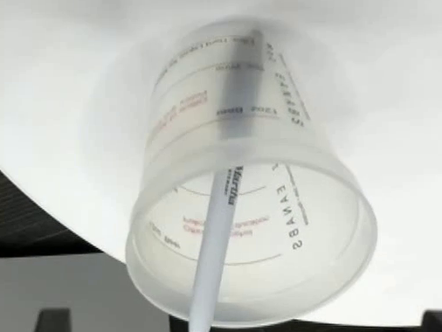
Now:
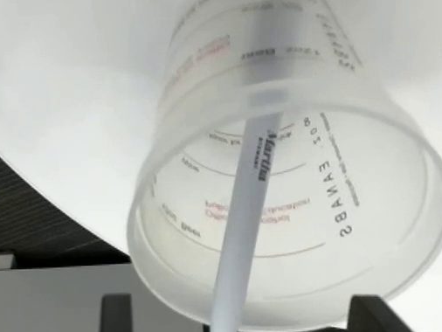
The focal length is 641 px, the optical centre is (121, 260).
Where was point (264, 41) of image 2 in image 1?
[234, 100]
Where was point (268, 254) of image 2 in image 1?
[235, 262]
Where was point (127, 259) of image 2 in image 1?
[95, 251]
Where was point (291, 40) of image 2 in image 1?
[254, 100]
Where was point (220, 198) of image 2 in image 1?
[196, 215]
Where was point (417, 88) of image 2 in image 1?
[356, 125]
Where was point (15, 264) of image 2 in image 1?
out of view
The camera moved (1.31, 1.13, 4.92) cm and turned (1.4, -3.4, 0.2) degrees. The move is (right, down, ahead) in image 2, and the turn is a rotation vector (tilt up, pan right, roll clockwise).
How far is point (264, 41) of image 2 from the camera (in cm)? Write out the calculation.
Same point in image 1: (234, 100)
Lens distortion: small
Corrected for the turn = (234, 100) rotated by (-1.4, 3.4, -0.2) degrees = (272, 114)
Parallax in y = 114 − 41 = 73 px
Pixels from centre = 114 − 260 = -146 px
Depth = (focal length × move down − pixels from centre × move ahead) ÷ parallax = (641 × 1.13 − (-146) × 4.92) ÷ 73 = (724.33 − (-718.32)) ÷ 73 = 1442.65 ÷ 73 = 19.8 cm
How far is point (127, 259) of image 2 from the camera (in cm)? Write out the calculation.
Same point in image 1: (95, 251)
Lens distortion: small
Corrected for the turn = (95, 251) rotated by (-1.4, 3.4, -0.2) degrees = (133, 267)
Parallax in y = 267 − 259 = 8 px, too small to triangulate
Depth ≈ 138.4 cm
